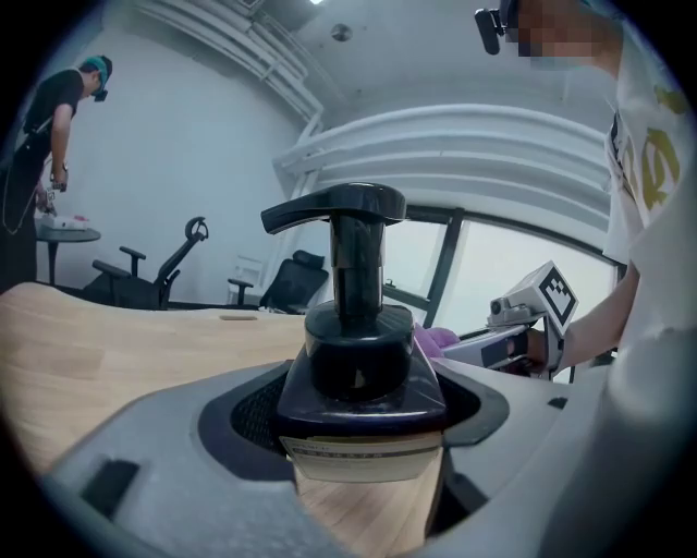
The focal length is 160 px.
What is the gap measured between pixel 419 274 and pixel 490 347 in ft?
4.684

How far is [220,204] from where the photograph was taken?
4.546 ft

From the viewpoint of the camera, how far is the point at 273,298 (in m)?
1.408

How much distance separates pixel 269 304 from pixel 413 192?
162.8 cm

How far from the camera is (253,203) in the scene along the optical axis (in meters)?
1.673

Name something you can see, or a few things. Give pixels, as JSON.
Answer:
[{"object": "black pump soap dispenser", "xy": [356, 338]}]

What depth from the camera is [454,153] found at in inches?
36.77

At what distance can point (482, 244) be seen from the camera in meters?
1.198

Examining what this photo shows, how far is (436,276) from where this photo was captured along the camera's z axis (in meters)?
1.324

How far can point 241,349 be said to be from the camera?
30.1cm

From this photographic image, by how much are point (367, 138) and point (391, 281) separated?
1.313m

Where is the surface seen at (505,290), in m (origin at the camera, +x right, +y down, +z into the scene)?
(1.215, 0.092, 1.057)

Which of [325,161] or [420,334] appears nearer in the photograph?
[420,334]

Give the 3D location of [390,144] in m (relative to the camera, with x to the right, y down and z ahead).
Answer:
(0.274, -1.047, 1.059)

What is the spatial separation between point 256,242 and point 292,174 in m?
1.038

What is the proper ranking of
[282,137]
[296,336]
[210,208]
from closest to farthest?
1. [296,336]
2. [210,208]
3. [282,137]

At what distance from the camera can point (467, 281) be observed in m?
1.239
